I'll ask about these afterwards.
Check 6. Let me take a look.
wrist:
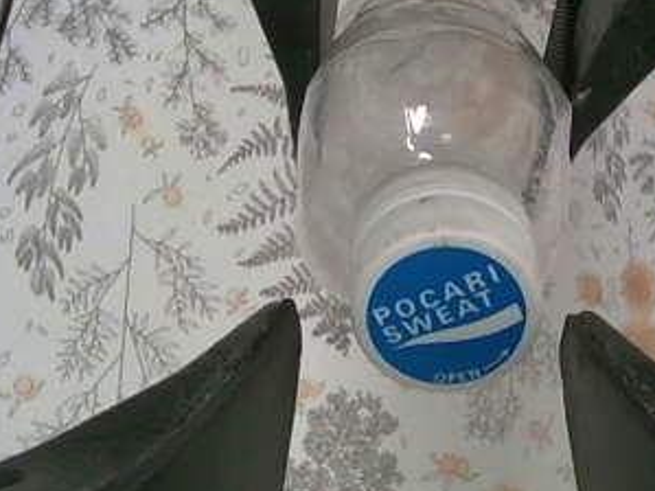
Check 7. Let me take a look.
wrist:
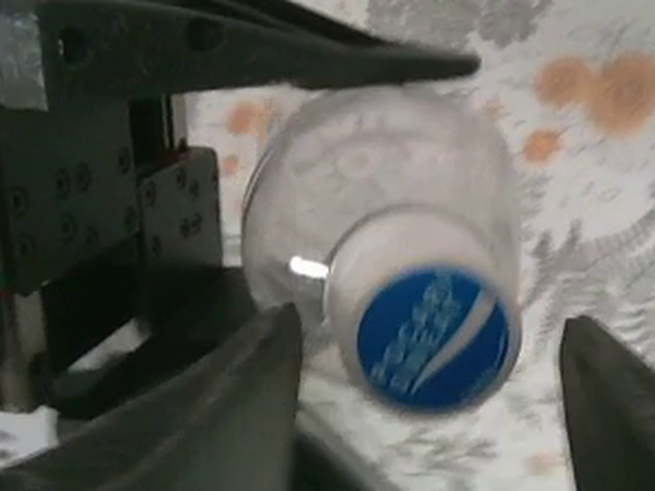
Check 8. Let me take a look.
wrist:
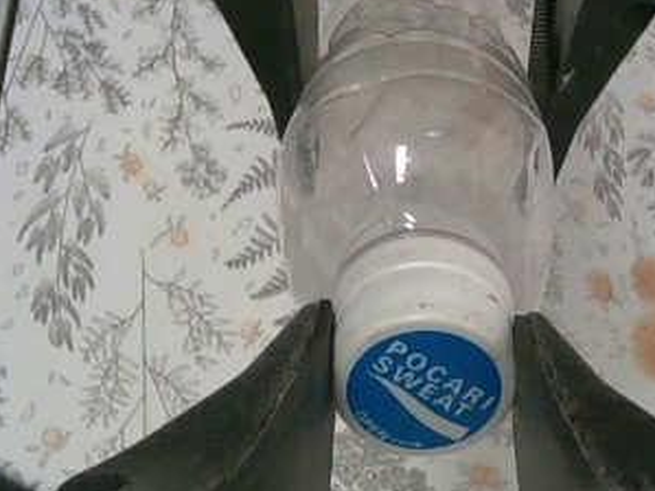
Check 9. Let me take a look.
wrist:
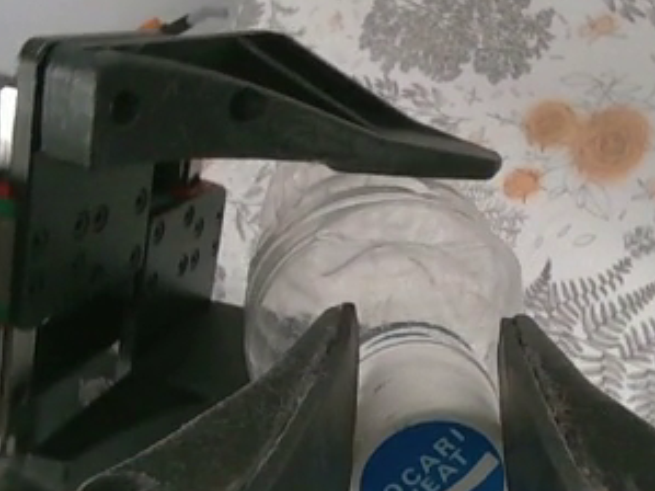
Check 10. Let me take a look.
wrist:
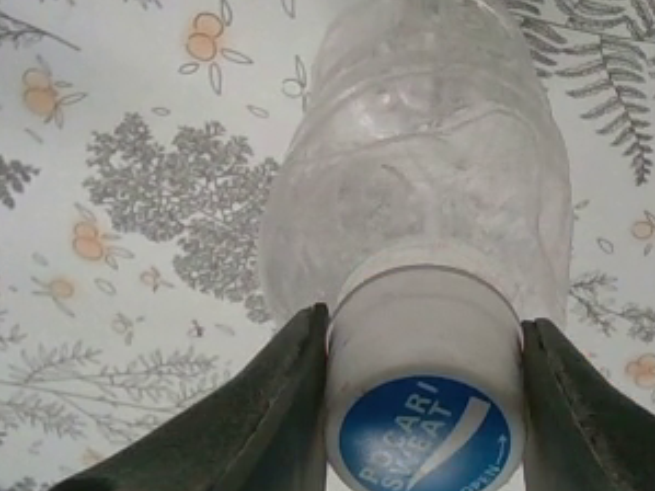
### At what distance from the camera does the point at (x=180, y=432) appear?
9.5 centimetres

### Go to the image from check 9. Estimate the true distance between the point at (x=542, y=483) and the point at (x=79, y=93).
12.2 centimetres

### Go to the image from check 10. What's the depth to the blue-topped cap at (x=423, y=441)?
12.0 centimetres

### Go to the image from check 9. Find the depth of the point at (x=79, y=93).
16.8 centimetres

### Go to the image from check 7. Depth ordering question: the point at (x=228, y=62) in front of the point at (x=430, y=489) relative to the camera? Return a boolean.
true

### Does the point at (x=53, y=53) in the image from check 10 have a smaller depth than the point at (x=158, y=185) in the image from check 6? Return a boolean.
true

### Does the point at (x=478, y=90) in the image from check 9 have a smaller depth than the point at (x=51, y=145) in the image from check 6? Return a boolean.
false

